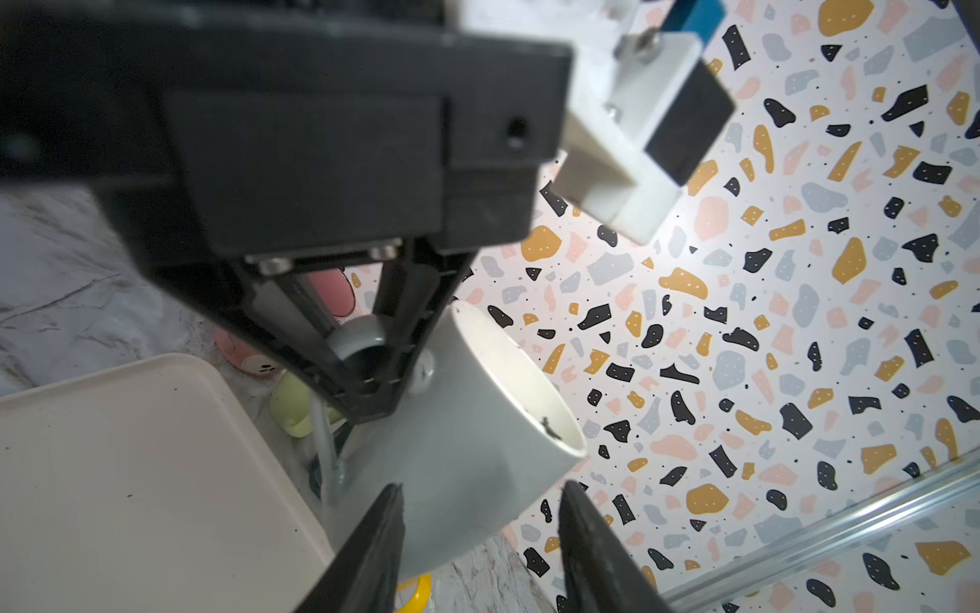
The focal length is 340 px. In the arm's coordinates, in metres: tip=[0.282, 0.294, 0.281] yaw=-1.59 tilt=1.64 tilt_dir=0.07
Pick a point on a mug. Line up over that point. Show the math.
Mug: pixel (466, 424)
Spot straight below the gripper: below the image
Error right in the image ≈ -0.004 m
Error up in the image ≈ 0.026 m
Image right, in the arm's axes = (cos(yaw), sin(yaw)) = (cos(-1.59), sin(-1.59)) = (-0.019, -1.000)
Image up, in the arm's axes = (-sin(yaw), cos(yaw)) = (1.000, -0.019)
Move = error right · image right + error up · image up = -0.004 · (-0.019, -1.000) + 0.026 · (1.000, -0.019) = (0.026, 0.004) m
New position = tip + move = (0.282, 0.294) + (0.026, 0.004) = (0.308, 0.298) m
Length of the move = √(0.026² + 0.004²) = 0.026 m
Lined up before moving (within 0.02 m)? 0.026 ≥ 0.02, so no
